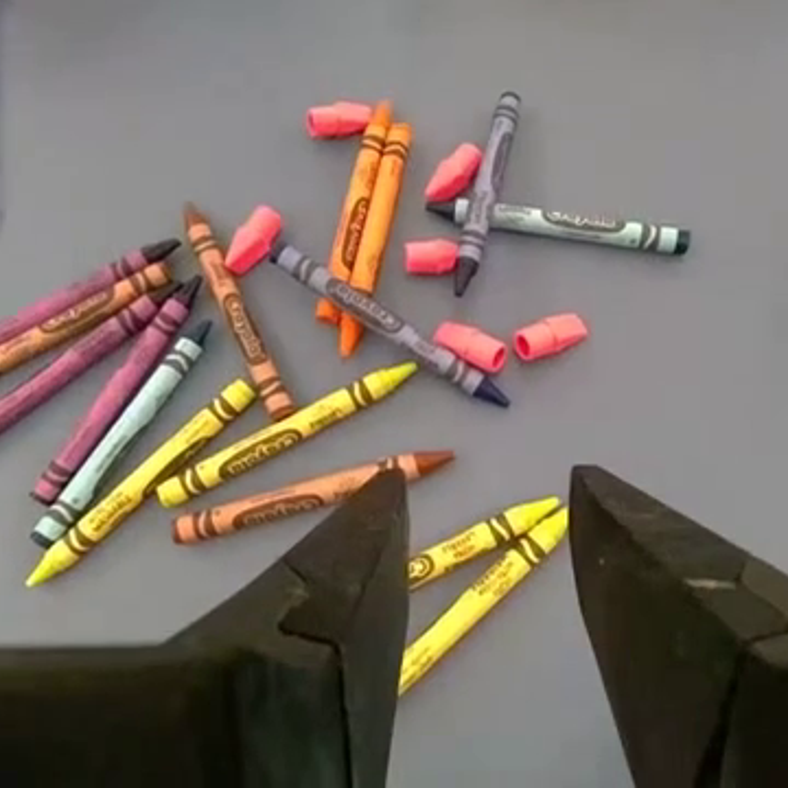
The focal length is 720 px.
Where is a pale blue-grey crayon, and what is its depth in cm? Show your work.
Location: (154, 392)
Opposite edges: (40, 544), (209, 320)
Span in the image = √((209 - 40)² + (544 - 320)²) = 281 px
True span ≈ 8.9 cm
Depth = focal length · true span / span in the image = 720 · 8.9 / 281 = 22.8 cm
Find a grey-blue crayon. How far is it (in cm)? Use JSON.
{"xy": [504, 112], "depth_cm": 26.1}
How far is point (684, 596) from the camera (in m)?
0.066
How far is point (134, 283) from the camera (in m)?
0.249
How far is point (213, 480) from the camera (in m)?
0.228
